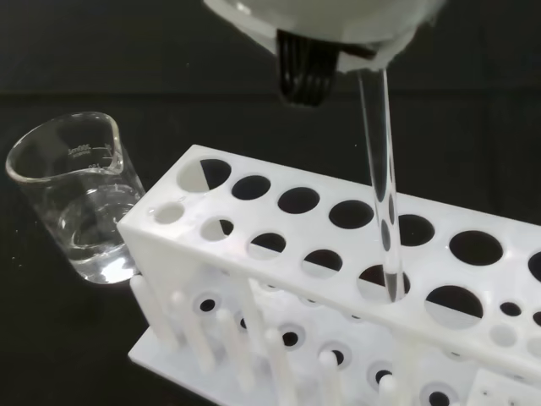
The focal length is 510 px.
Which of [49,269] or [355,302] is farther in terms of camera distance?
[49,269]

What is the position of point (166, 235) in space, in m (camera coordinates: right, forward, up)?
(-0.053, 0.256, -0.016)

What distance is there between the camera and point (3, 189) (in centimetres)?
45.7

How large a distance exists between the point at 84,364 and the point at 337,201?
0.611 feet

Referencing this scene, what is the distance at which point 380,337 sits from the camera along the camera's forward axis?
295 mm

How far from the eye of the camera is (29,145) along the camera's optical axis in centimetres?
32.7

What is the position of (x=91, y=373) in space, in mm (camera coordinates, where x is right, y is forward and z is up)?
(-108, 311, -101)

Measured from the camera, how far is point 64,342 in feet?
1.083

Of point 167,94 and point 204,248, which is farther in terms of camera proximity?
point 167,94

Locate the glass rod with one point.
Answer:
[379,188]

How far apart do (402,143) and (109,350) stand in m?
0.268

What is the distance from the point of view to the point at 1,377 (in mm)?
318

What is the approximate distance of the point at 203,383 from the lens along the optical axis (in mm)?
290

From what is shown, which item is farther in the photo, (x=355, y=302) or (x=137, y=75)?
(x=137, y=75)

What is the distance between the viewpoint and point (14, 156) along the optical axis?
0.316 m

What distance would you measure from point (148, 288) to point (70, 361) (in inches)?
3.67

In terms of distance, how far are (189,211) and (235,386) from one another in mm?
101

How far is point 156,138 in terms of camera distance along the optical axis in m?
0.478
